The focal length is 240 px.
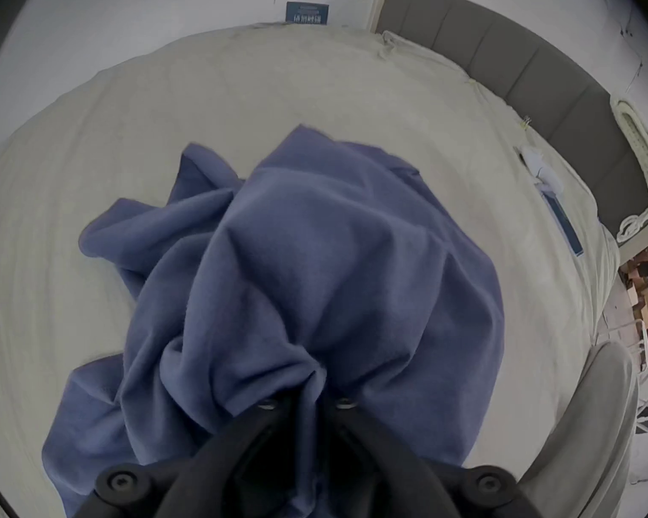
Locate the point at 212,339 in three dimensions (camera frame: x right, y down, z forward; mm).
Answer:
(-42, 30, 81)

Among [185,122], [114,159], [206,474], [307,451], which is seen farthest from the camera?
[185,122]

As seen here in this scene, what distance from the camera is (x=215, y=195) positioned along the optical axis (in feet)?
0.43

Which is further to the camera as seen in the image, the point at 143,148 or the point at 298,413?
the point at 143,148

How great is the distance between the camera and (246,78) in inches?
11.04

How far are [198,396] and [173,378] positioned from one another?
0.01 metres

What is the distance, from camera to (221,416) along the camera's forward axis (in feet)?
0.27

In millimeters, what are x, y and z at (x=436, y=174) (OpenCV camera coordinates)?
(126, -96, 244)

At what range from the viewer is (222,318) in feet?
0.28

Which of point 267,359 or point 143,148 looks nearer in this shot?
point 267,359

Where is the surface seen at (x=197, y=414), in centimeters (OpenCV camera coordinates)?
(-5.3, 6.5, 7.8)

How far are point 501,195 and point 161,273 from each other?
14.64 inches

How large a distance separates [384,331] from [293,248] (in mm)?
50

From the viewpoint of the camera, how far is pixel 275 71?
0.31 meters

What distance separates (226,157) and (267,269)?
15.7cm

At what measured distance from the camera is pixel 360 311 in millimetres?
97

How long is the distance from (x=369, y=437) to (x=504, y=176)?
0.40 metres

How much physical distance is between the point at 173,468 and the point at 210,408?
0.04 m

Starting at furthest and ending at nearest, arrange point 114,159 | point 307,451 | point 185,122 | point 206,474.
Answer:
point 185,122 > point 114,159 > point 307,451 > point 206,474

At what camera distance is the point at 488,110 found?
416 mm

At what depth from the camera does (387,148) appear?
0.802 ft

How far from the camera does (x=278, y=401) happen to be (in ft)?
0.27

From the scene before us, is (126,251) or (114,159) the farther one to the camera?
(114,159)
